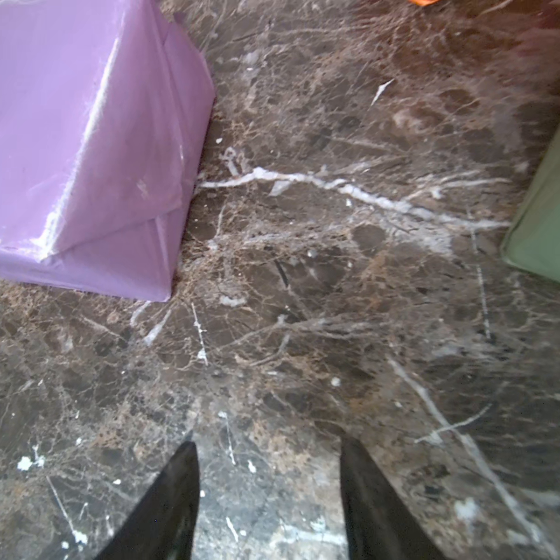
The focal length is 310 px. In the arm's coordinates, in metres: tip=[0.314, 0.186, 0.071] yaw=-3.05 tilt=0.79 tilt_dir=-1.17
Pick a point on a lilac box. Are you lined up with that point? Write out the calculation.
Lilac box: pixel (45, 164)
Going straight down, the gripper lands at: (306, 425)
Gap right in the image ~ -0.092 m
Gap up in the image ~ 0.099 m
Image right, in the arm's axes = (cos(yaw), sin(yaw)) = (cos(-3.05), sin(-3.05)) = (-0.996, -0.091)
Image up, in the arm's axes = (-sin(yaw), cos(yaw)) = (0.091, -0.996)
Move = gap right * image right + gap up * image up = -0.092 * (-0.996, -0.091) + 0.099 * (0.091, -0.996) = (0.101, -0.090) m
Target = tip + move = (0.314, 0.186) + (0.101, -0.090) = (0.415, 0.096) m
Distance to move = sqrt(0.101**2 + (-0.090)**2) = 0.135 m
Lined up (within 0.02 m)? 0.135 >= 0.02, so no
